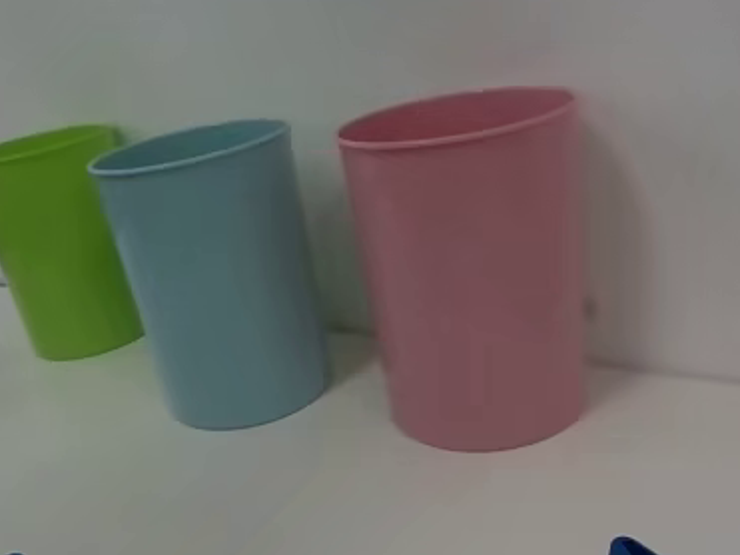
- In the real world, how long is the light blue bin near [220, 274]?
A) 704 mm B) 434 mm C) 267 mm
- C) 267 mm
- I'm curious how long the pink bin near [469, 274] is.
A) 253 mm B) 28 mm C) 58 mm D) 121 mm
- A) 253 mm
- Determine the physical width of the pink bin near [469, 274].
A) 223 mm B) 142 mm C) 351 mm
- B) 142 mm
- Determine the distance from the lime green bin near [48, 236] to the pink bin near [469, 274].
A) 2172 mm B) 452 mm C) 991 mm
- B) 452 mm
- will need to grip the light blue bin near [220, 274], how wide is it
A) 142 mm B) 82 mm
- A) 142 mm
